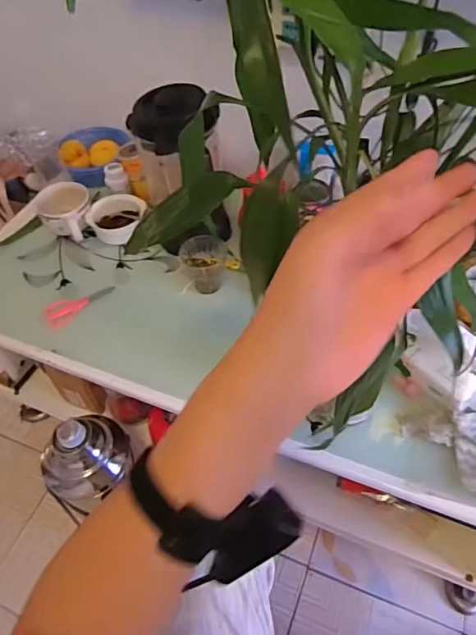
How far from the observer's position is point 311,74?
42.1cm

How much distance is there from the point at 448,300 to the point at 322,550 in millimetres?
793

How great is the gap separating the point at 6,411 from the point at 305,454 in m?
0.859

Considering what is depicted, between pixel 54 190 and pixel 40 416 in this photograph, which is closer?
pixel 54 190

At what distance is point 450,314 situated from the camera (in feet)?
1.149

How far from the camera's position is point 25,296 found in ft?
2.971

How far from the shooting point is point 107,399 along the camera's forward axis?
1.017 m

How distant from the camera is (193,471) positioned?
284mm

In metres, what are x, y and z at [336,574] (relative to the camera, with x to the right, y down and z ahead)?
(0.191, 0.497, 0.958)

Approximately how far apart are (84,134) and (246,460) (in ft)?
3.281

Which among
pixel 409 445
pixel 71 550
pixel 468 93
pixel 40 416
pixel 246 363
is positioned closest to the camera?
pixel 246 363

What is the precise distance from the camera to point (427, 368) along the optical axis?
2.364 ft

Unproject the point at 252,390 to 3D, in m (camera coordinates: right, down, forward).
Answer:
(0.008, 0.040, 0.272)

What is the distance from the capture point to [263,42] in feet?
0.885

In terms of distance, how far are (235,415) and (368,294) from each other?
0.336 feet

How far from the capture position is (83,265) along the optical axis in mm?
955

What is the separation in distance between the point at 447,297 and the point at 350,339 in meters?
0.115

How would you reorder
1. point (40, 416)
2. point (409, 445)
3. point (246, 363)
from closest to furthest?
point (246, 363)
point (409, 445)
point (40, 416)

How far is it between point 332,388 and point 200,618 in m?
0.376

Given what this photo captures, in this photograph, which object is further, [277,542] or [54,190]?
[54,190]

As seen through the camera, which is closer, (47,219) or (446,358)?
(446,358)

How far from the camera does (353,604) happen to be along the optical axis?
89.8 cm

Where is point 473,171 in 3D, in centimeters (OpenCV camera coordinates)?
(14.6, -9.1, 30.7)
